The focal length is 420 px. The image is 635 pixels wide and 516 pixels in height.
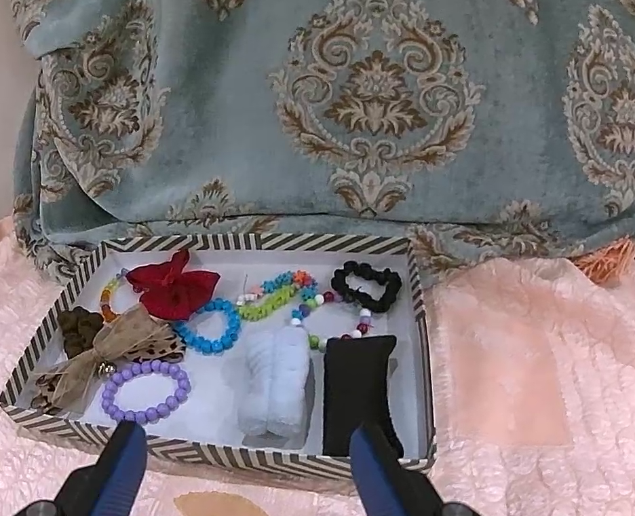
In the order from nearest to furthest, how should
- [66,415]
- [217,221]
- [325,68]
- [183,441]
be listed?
1. [183,441]
2. [66,415]
3. [325,68]
4. [217,221]

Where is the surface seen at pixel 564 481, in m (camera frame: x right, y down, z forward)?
(0.181, 0.141, 0.221)

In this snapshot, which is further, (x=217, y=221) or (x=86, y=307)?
(x=217, y=221)

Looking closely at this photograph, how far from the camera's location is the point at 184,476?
238mm

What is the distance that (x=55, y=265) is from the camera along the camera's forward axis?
42.7 centimetres

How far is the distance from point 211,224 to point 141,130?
5.67 inches

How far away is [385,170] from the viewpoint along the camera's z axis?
41.9 centimetres

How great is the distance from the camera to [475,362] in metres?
0.313

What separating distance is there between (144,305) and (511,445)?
30.6 centimetres

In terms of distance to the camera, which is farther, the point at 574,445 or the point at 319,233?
the point at 319,233

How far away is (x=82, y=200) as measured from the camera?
458mm

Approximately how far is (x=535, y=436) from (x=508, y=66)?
332 mm

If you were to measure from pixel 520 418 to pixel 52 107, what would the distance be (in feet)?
1.808

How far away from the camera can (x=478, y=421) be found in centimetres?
27.0

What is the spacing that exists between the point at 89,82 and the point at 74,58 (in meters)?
0.038

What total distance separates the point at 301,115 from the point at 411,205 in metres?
0.143

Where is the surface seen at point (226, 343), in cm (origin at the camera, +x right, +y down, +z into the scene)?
(-7.4, 6.9, 32.9)

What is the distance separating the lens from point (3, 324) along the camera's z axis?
0.363 meters

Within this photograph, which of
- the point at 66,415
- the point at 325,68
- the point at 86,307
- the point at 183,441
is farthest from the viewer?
the point at 325,68

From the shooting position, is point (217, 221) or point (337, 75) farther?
point (217, 221)

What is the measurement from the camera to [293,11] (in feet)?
1.274

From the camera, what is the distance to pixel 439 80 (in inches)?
15.17

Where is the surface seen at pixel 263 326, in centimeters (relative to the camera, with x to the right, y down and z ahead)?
(-4.6, 5.9, 35.1)
